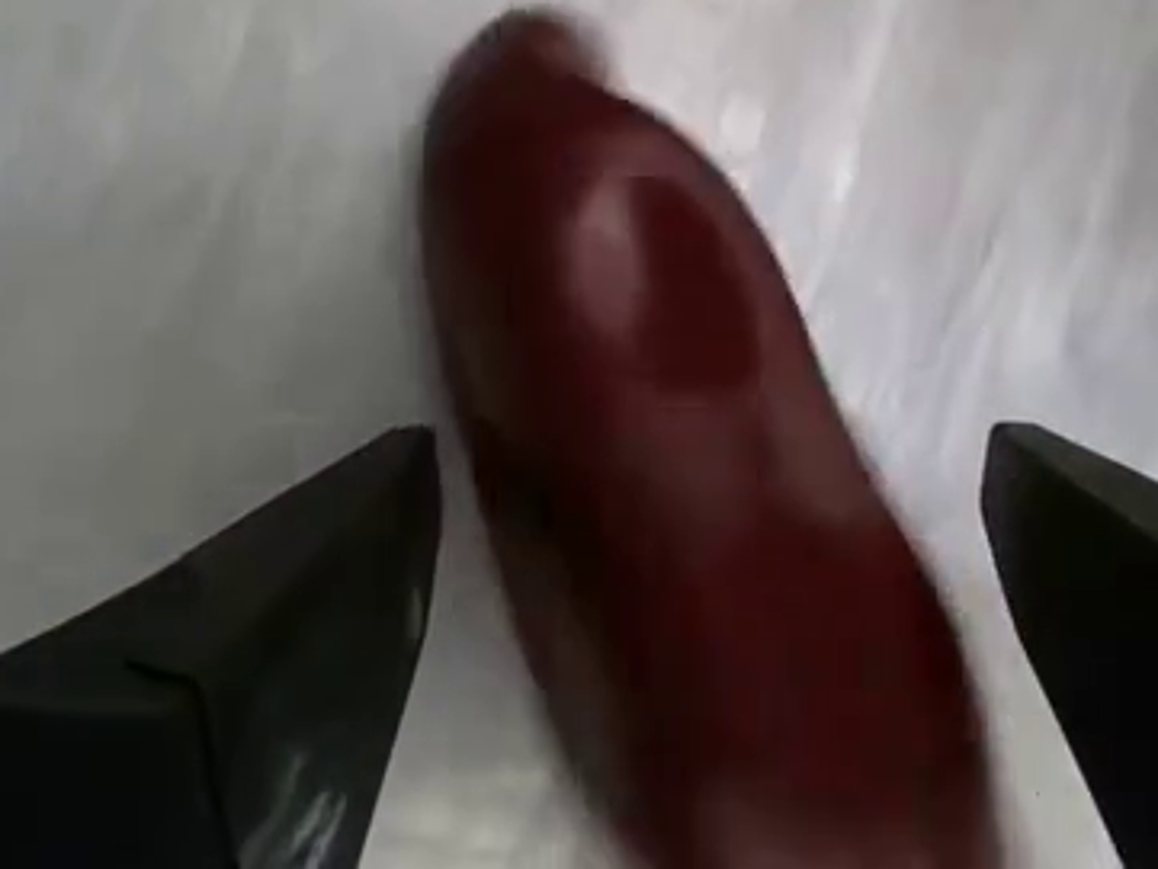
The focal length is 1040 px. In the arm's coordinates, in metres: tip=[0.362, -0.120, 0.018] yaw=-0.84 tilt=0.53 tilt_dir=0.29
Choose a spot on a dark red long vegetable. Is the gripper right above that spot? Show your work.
Dark red long vegetable: pixel (652, 402)
Spot straight below the gripper: (703, 473)
Error right in the picture: about -0.006 m
Error up in the picture: about 0.007 m
Picture right, in the arm's axes = (cos(yaw), sin(yaw)) = (cos(-0.84), sin(-0.84)) = (0.667, -0.745)
Picture up, in the arm's axes = (-sin(yaw), cos(yaw)) = (0.745, 0.667)
Move = error right * picture right + error up * picture up = -0.006 * (0.667, -0.745) + 0.007 * (0.745, 0.667) = (0.001, 0.009) m
New position = tip + move = (0.362, -0.120) + (0.001, 0.009) = (0.363, -0.111) m
Distance to move = sqrt(0.001^2 + 0.009^2) = 0.009 m
Lined up (within 0.02 m)? 0.009 < 0.02, so yes
